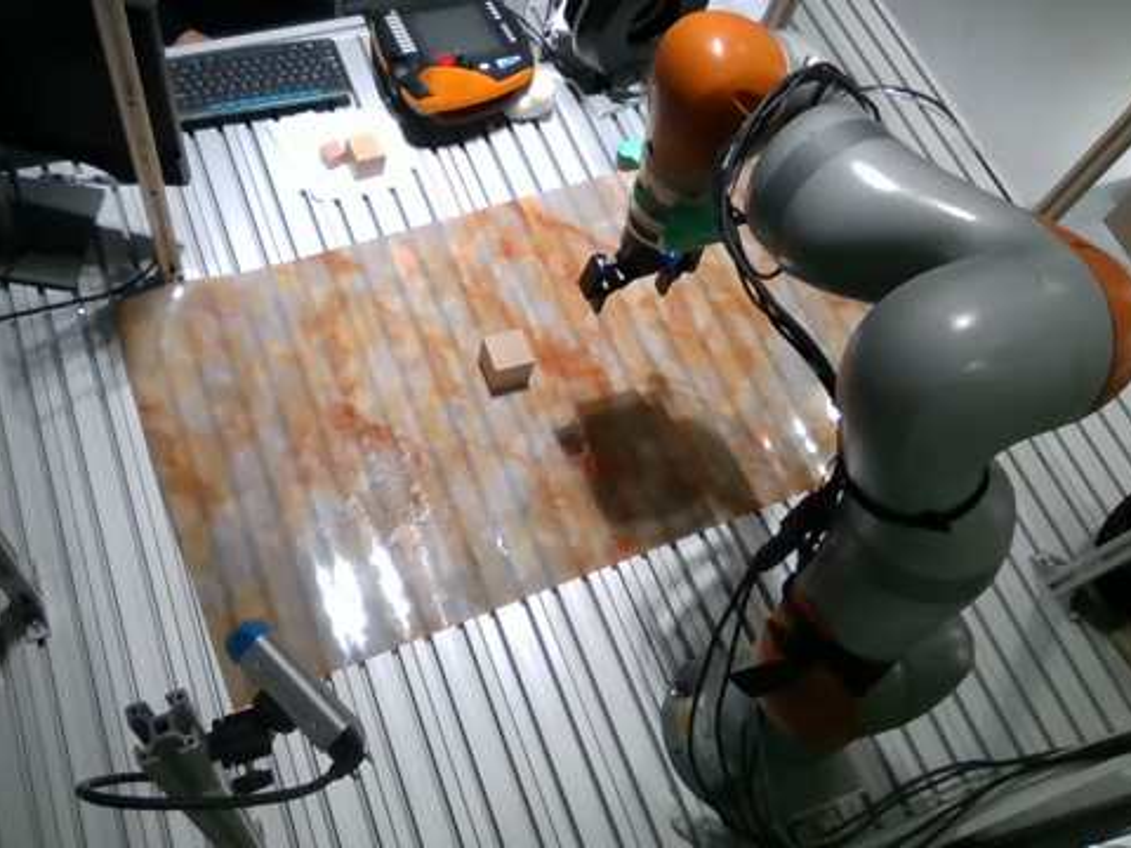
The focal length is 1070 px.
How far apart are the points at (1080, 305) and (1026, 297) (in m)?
0.034
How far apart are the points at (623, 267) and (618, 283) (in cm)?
2.8
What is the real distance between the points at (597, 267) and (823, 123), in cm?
40.5
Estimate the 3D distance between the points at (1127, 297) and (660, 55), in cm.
46.0
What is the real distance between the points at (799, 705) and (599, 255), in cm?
54.8
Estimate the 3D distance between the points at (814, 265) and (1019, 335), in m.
0.191
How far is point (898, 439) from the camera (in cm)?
72.6
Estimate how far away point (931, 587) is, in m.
0.845
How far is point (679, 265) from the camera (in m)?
1.308
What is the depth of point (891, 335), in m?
0.718
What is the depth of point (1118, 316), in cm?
70.7
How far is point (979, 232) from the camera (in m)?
0.781
